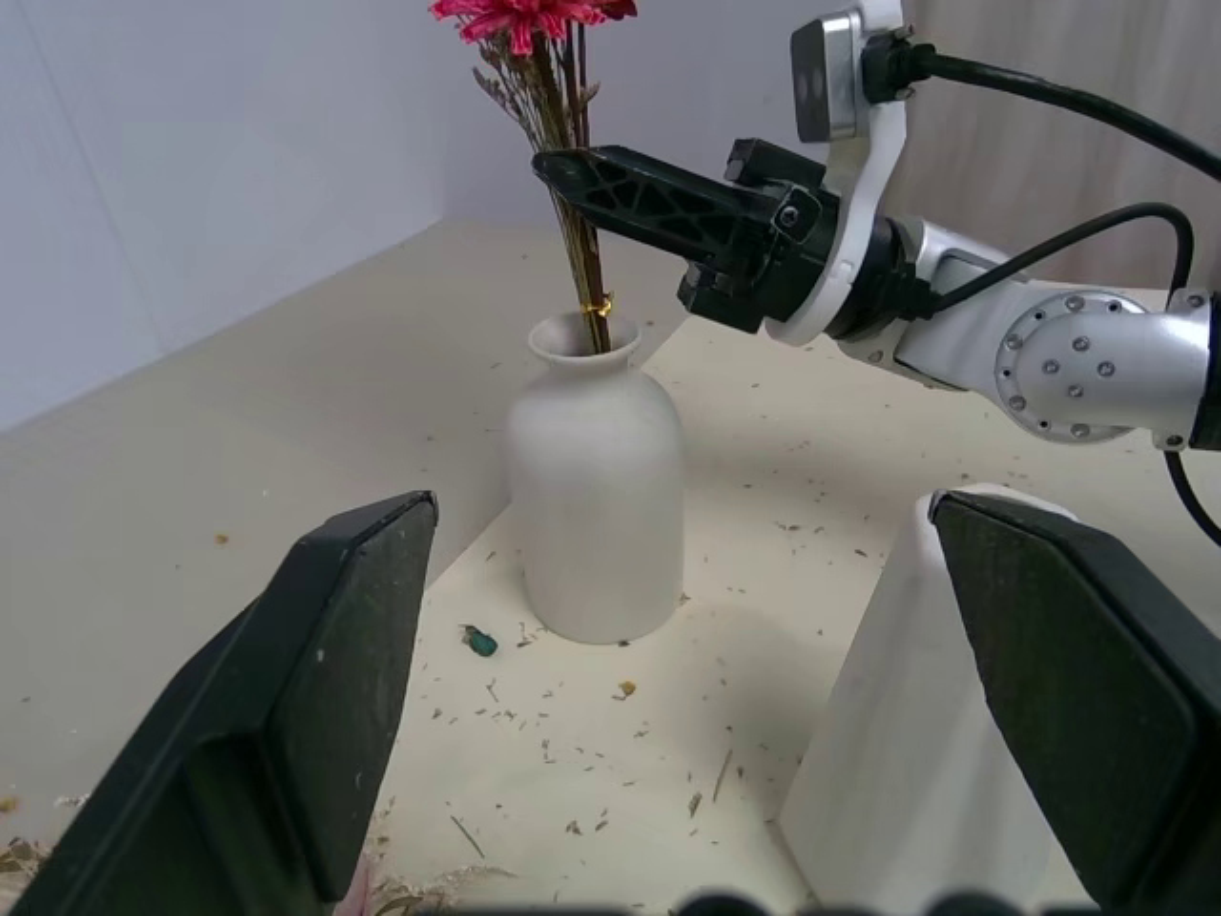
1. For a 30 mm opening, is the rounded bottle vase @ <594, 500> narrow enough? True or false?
False
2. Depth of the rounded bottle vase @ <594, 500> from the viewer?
Approx. 301 mm
